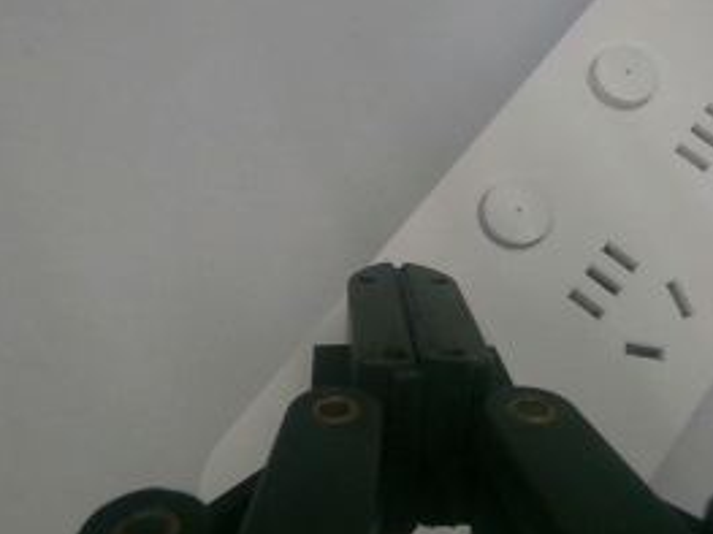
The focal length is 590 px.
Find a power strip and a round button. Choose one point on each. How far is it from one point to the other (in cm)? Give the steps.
Power strip: at (708, 155), depth ≈ 13.0 cm
Round button: at (513, 212), depth ≈ 12.3 cm
Difference across the image ≈ 4.7 cm
Depth difference = 13.0 − 12.3 = 0.7 cm
Straight-line distance = √(difference across the image² + depth difference²) = √(4.7² + 0.7²) = 4.8 cm
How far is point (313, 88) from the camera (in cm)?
16.7
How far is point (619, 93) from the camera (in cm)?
13.1
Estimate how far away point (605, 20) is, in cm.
13.9
